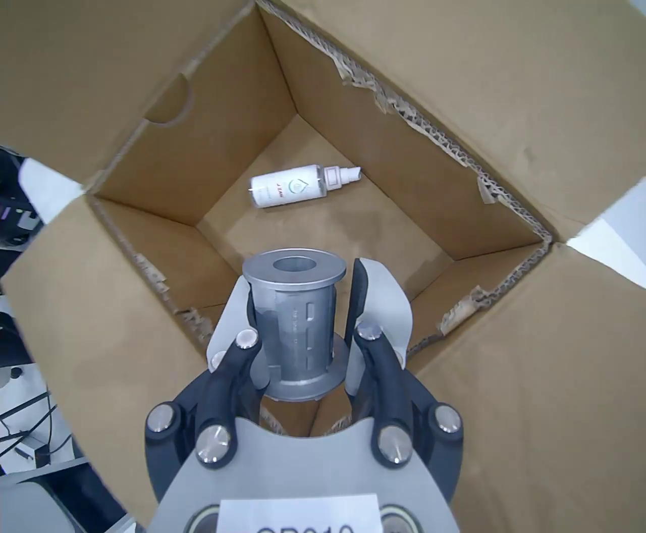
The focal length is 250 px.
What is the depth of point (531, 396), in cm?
13.7
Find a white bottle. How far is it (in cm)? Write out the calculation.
Pixel: (308, 182)
Opposite edges: (250, 193), (360, 173)
Size in the image = √((360 - 250)² + (193 - 173)²) = 112 px
Actual size ≈ 13.9 cm
Depth = focal length · actual size / size in the image = 250 · 13.9 / 112 = 31.0 cm
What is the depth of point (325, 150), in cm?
32.8
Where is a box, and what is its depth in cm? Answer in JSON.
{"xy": [492, 128], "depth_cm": 14.8}
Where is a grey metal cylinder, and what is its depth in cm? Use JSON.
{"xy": [292, 282], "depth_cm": 9.8}
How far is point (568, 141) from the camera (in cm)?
13.3
